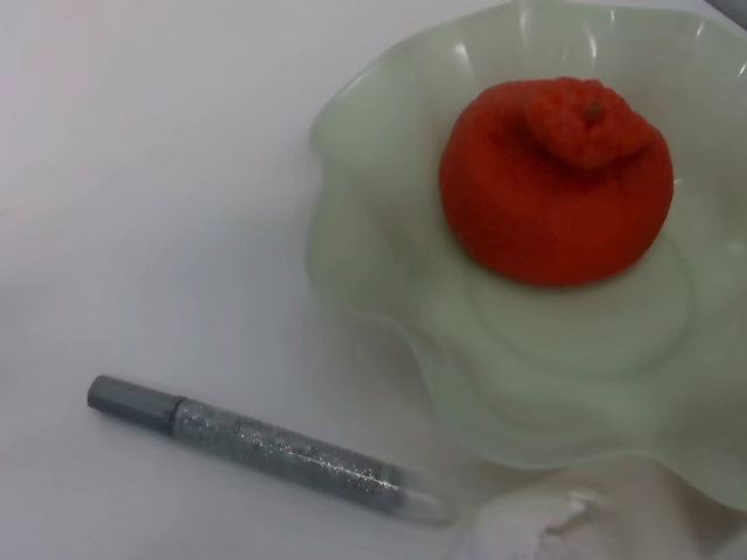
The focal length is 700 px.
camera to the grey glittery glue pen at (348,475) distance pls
22.7 centimeters

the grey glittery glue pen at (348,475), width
1.5 centimeters

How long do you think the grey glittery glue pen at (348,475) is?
12.9 centimeters

